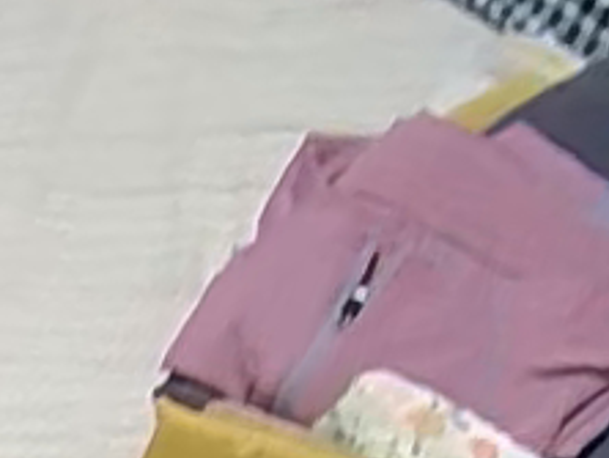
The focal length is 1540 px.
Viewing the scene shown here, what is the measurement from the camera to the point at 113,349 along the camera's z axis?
796 mm

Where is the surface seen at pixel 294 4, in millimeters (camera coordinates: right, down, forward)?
(-6, -147, 1023)

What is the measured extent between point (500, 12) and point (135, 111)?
0.23m

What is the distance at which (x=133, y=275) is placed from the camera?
0.83 metres

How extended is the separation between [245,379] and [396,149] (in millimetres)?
145

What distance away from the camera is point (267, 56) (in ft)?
3.15

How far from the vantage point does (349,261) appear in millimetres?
700

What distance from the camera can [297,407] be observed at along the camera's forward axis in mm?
658

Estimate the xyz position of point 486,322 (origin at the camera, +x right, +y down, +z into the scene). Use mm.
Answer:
(81, 42, 687)

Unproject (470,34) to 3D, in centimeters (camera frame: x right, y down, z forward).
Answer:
(10.3, -12.0, 96.9)

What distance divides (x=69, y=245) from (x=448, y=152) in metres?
0.23

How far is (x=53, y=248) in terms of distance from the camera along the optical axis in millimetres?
858

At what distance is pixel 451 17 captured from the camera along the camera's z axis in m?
0.98

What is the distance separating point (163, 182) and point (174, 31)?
14.6cm

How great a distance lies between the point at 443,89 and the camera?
0.90 metres

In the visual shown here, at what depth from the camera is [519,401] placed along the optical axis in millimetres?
656

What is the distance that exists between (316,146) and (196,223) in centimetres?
11.9
